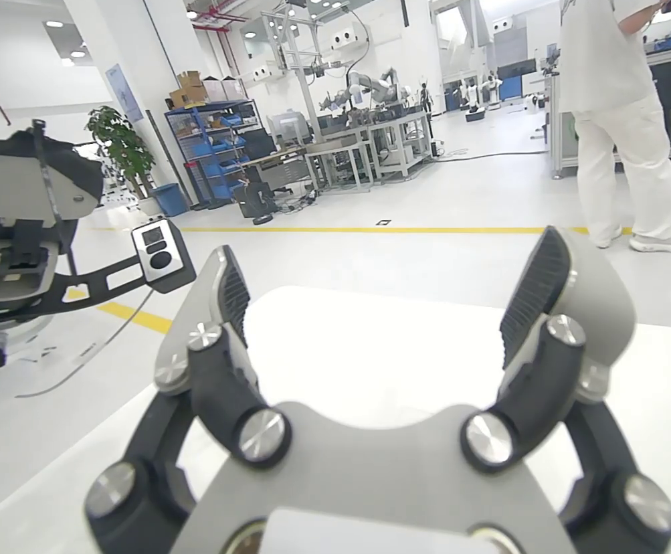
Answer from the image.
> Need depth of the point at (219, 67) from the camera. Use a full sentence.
Relative to the camera, the point at (219, 67) sits at a depth of 594.4 centimetres.
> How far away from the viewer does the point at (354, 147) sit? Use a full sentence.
From where the picture was taken, the point at (354, 147) is about 375.8 centimetres away.
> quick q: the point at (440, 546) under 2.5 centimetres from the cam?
no
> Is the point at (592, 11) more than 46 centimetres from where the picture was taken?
yes
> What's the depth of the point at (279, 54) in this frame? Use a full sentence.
Seen from the camera, the point at (279, 54) lies at a depth of 369.2 centimetres.
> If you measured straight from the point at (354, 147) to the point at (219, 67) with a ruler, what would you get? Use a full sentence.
The Euclidean distance from the point at (354, 147) to the point at (219, 67) measures 435.7 centimetres.
